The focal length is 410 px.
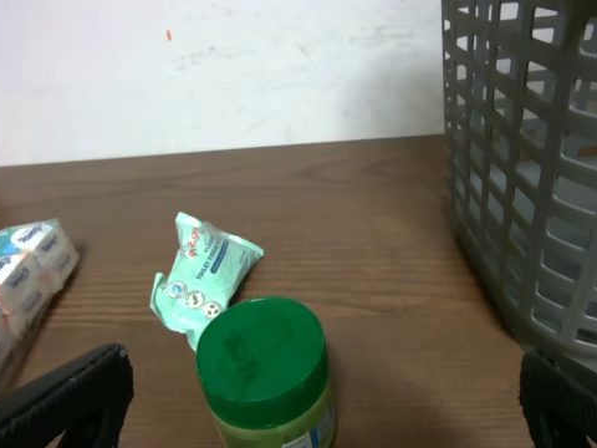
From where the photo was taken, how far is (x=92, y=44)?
55.9cm

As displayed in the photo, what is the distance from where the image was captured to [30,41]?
0.563 meters

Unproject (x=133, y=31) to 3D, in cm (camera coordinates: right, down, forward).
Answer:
(-21.7, -25.5, 54.6)

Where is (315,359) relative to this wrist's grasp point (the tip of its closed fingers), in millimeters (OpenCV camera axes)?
(4, 32, 102)

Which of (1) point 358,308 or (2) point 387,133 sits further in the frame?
(2) point 387,133

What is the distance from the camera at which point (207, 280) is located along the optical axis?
321mm

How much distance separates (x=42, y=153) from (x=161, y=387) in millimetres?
528

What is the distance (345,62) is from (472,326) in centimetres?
39.6

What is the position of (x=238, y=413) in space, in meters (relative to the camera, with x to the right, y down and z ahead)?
(-0.027, 0.087, 0.187)

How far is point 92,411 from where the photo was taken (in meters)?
0.086

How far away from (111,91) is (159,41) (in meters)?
0.107

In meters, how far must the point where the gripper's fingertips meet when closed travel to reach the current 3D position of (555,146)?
0.156

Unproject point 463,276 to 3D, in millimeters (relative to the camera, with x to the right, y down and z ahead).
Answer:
(145, 46, 344)

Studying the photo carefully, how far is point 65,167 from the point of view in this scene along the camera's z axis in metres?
0.645

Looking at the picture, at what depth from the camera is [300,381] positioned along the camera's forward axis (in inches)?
7.43

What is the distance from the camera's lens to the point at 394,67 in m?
0.549

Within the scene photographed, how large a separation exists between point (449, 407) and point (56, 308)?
0.340 m

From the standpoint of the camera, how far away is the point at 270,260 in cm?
39.6

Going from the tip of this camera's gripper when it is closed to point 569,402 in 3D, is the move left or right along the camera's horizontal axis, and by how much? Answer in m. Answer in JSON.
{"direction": "right", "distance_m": 0.045}

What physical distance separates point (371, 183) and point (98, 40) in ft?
1.352

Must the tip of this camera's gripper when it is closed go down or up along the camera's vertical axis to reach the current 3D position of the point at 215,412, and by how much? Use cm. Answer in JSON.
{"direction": "down", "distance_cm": 5.7}

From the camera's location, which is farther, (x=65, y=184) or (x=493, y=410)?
(x=65, y=184)

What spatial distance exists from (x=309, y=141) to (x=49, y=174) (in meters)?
0.393

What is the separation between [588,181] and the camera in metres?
0.170

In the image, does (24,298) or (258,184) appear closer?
(24,298)

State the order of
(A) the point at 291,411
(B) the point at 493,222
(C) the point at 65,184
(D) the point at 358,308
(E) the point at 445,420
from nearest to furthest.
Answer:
(A) the point at 291,411 < (E) the point at 445,420 < (B) the point at 493,222 < (D) the point at 358,308 < (C) the point at 65,184

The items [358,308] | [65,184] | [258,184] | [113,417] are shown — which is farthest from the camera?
[65,184]
